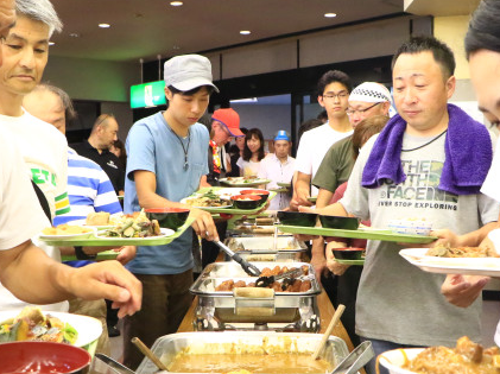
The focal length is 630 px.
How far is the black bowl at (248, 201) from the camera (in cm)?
343.6
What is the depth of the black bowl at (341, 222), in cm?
225.6
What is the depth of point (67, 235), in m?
2.136
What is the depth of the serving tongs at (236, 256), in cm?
266.0
